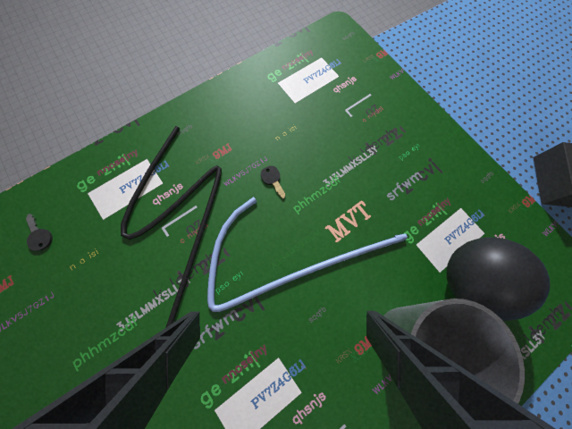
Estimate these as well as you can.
Looking at this photo, what's the depth of the cup at (x=467, y=340)? Roughly is fine.
Around 195 mm

Looking at this photo, what's the depth of the ball at (x=499, y=277)? Roughly is fine.
Around 191 mm

Looking at this photo, what's the depth of the key at (x=273, y=179)? Roughly is fine.
Around 267 mm

Looking at this photo, what's the depth of the spot at pixel (x=265, y=360)? Roughly is fine.
Around 226 mm

